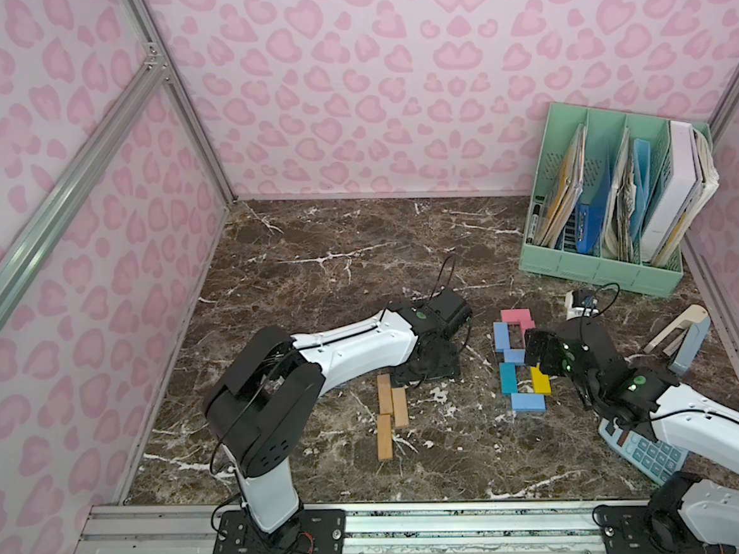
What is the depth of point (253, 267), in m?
1.098
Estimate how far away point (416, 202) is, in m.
1.234
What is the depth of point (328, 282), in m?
1.073
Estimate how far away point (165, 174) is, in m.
1.009
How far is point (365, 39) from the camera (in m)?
0.967
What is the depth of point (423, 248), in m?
1.137
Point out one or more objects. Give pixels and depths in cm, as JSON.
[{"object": "blue block", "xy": [501, 329], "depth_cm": 97.7}, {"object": "teal block", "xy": [507, 371], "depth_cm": 92.0}, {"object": "blue block", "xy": [520, 401], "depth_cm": 88.0}, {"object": "wooden block", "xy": [385, 431], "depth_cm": 85.2}, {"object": "beige blue stapler", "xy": [684, 348], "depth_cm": 92.3}, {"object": "white binder folder", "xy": [679, 183], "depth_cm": 89.8}]
